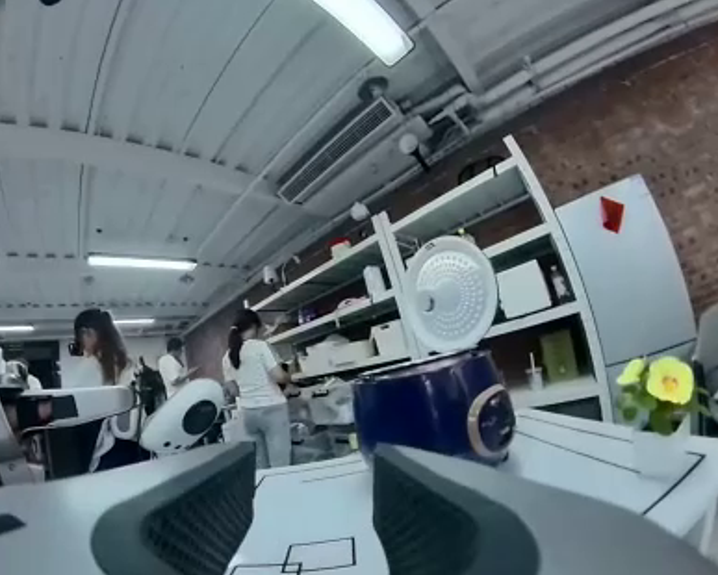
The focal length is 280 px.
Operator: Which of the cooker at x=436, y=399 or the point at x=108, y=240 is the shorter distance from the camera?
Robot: cooker at x=436, y=399
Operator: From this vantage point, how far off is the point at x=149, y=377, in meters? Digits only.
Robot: 1.018
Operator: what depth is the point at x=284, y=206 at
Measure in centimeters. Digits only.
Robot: 305.9
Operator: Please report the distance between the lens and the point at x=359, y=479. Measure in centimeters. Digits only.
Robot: 51.1
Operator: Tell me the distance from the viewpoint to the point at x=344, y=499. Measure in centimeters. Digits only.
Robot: 42.7
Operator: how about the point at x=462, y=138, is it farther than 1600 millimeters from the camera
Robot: yes
